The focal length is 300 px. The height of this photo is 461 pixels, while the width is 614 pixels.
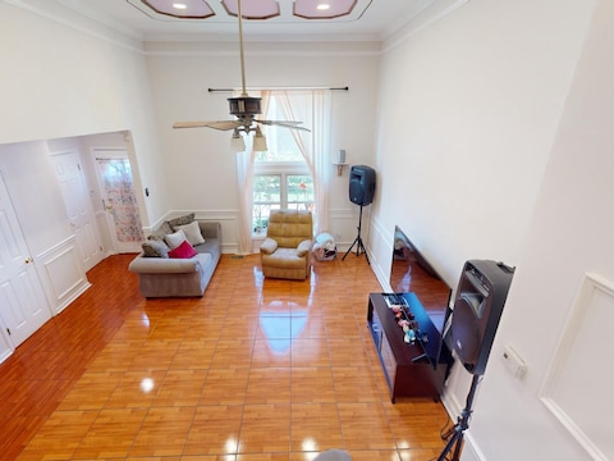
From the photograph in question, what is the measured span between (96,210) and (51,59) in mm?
3057

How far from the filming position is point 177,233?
443 centimetres

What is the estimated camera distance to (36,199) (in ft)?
11.8

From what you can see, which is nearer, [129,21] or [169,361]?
[169,361]

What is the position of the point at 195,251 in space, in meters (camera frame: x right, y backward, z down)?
(-1.72, -4.50, 0.32)

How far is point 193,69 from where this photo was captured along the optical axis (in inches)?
174

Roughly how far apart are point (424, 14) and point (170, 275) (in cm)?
423

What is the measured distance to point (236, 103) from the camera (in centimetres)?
195

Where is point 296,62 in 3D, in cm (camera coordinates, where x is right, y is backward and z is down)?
(-17, -448, -254)

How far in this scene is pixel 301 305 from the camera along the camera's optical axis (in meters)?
3.95

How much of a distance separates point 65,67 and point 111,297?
2915mm

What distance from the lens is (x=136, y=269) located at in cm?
380

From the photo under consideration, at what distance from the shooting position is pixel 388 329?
2.81 metres

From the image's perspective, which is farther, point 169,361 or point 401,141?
point 401,141

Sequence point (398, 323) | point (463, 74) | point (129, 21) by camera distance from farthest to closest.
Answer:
point (129, 21) > point (398, 323) > point (463, 74)

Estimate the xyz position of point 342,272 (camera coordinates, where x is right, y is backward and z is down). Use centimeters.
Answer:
(56, -478, 67)

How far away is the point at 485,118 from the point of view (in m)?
2.05

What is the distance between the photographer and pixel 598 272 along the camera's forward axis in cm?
94

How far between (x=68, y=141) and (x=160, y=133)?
51.9 inches

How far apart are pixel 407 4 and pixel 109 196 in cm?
521

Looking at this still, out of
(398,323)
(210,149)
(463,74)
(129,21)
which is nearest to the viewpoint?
(463,74)

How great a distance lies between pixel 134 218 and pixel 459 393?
5378 mm

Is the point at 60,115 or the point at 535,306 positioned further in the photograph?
the point at 60,115
